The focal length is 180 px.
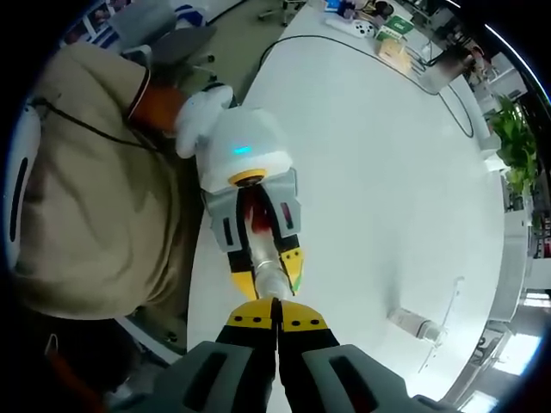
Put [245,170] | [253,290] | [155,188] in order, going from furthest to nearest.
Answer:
[155,188] > [253,290] > [245,170]

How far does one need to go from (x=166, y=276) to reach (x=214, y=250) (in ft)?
0.331

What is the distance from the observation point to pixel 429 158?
0.970ft

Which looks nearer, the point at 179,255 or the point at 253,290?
the point at 253,290

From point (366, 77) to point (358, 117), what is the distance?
14.4 centimetres

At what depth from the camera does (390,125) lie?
0.940 ft

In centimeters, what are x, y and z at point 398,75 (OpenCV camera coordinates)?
(32.1, -38.4, 32.3)

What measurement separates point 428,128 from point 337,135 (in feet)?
0.955

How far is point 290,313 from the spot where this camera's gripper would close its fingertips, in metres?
0.042

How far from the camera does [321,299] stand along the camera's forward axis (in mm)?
234

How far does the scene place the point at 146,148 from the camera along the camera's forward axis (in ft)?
0.760

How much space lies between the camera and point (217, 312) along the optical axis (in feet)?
0.701

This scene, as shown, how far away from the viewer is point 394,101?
0.986ft

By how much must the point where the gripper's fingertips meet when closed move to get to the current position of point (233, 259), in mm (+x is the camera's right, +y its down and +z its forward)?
(-60, -10, 43)

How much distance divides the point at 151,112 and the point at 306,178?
0.300 m

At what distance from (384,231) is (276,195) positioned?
19.2cm

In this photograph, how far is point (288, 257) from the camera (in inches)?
7.01

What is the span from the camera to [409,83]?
326 mm

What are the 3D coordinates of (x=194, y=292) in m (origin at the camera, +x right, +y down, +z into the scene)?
(-0.122, 0.110, 0.213)

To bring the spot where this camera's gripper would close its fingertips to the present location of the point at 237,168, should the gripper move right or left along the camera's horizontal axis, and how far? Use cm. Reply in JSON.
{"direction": "left", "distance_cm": 3.9}

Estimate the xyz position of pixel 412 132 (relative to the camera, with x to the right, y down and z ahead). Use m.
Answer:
(0.281, -0.173, 0.296)

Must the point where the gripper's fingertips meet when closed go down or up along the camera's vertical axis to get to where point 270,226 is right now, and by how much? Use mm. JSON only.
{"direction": "up", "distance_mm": 41}

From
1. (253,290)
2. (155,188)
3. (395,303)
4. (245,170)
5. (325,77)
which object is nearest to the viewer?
(245,170)

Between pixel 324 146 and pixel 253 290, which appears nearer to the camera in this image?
pixel 253 290

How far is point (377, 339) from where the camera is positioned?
238 mm

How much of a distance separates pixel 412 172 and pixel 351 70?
0.851ft
